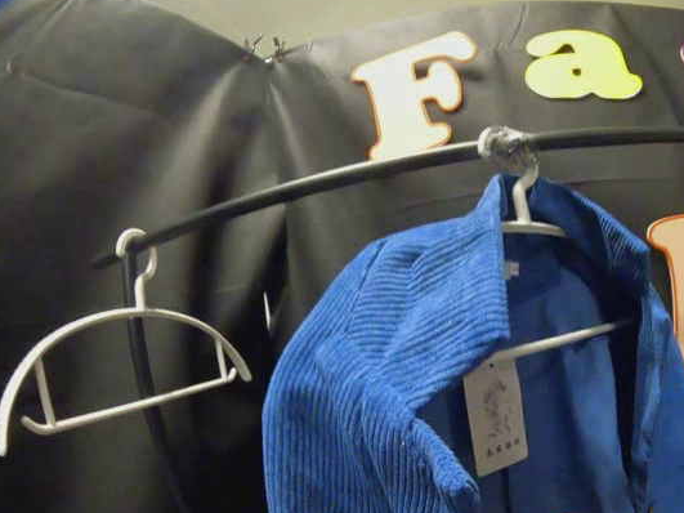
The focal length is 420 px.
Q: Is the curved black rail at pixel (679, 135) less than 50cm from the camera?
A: yes
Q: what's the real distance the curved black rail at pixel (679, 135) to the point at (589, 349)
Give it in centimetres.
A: 21.8cm
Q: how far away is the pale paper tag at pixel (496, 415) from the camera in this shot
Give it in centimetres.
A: 23.5cm
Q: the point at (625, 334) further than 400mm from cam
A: no
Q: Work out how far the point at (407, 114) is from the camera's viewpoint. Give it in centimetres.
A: 76.9cm
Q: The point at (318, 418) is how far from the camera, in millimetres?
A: 168mm
